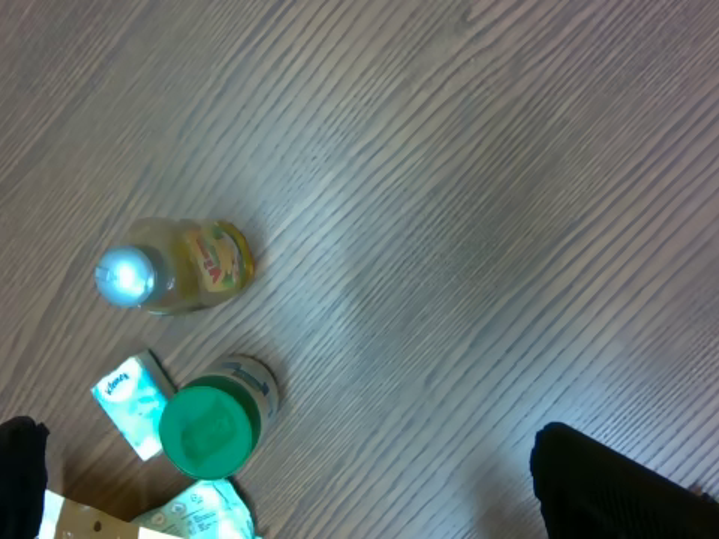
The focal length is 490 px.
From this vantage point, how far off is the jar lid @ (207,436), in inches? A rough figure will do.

Around 13 inches.

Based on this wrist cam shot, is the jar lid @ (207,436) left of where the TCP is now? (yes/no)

Yes

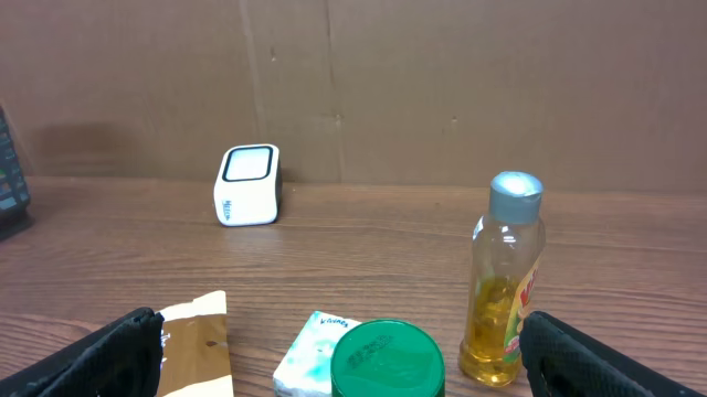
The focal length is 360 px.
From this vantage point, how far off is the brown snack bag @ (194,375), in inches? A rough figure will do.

Around 9 inches.

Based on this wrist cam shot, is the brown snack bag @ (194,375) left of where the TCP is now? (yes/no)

Yes

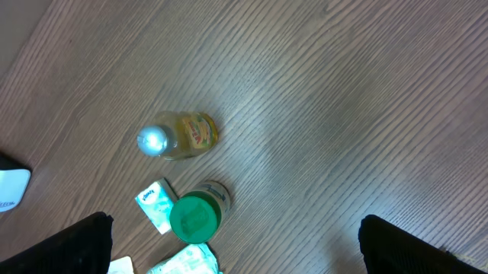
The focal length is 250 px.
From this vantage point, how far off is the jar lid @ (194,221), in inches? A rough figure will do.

Around 13 inches.

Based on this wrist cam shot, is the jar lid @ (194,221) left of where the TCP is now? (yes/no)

Yes

